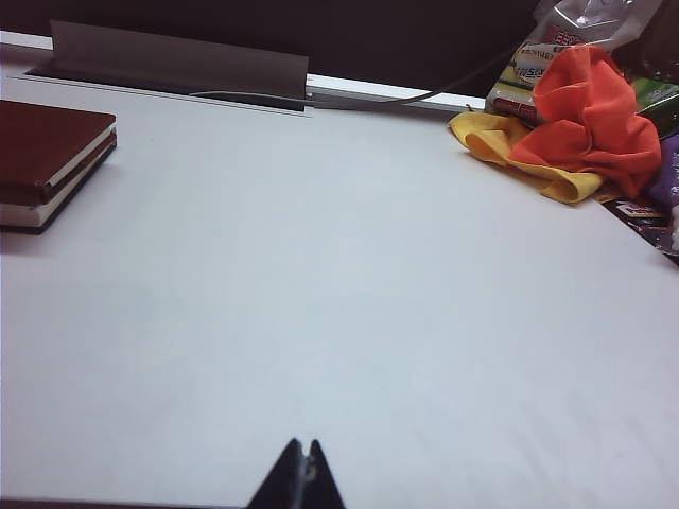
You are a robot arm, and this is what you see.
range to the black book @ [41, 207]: 350mm
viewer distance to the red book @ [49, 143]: 388mm
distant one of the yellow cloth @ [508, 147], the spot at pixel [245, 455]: the yellow cloth @ [508, 147]
